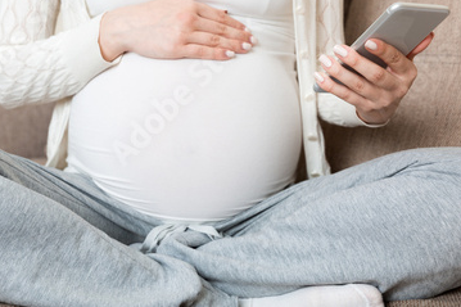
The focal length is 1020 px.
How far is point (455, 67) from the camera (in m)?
1.11
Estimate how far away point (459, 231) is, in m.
0.88
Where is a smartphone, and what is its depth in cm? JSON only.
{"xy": [400, 30], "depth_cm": 94.4}
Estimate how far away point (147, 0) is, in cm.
109.3
